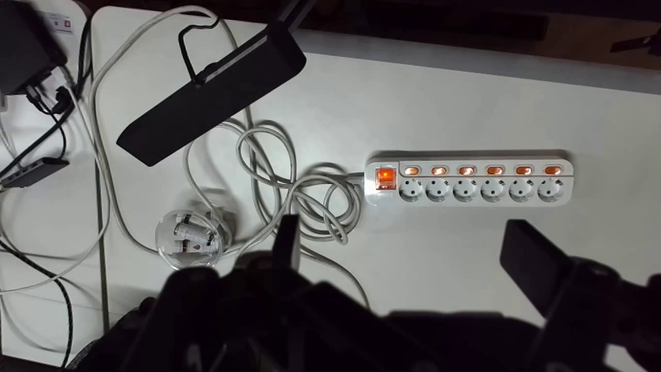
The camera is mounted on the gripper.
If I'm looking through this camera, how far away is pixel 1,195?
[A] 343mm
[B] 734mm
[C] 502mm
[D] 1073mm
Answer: [B]
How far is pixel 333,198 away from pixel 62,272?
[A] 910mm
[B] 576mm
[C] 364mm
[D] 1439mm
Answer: [B]
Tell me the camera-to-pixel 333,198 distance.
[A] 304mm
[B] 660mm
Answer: [B]
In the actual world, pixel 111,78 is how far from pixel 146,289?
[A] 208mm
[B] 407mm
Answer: [B]
